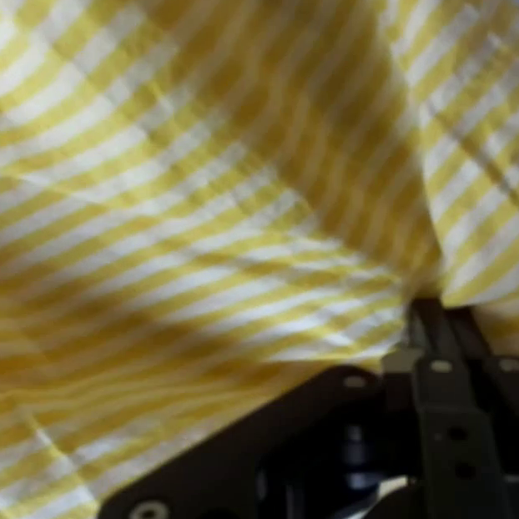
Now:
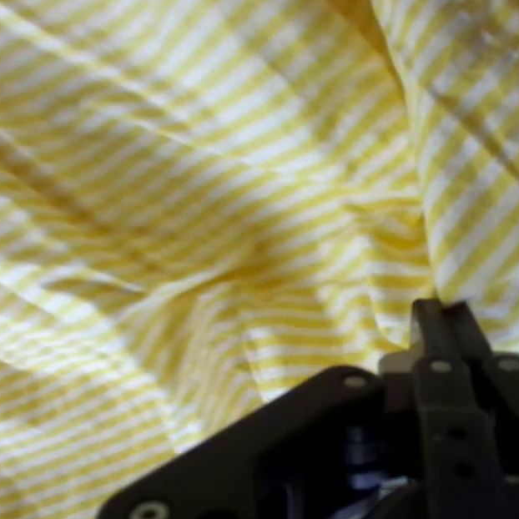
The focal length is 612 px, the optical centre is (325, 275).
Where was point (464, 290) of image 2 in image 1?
moved
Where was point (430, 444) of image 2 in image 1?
on the gripper
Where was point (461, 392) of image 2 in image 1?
on the gripper
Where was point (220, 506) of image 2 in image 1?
on the gripper
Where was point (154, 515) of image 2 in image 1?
on the gripper
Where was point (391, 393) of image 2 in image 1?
on the gripper
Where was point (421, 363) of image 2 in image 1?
on the gripper
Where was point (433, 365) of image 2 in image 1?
on the gripper
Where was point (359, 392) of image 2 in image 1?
on the gripper
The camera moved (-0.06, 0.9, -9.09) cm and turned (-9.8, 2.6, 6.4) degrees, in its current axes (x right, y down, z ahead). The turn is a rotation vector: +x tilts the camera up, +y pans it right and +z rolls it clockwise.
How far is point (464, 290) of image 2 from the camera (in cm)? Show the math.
In image 1: it moved, so can't triangulate
Depth by eye: about 15.8 cm
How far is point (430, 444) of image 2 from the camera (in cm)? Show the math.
In image 1: it moves with the camera, so can't triangulate
Depth by eye: about 9.5 cm
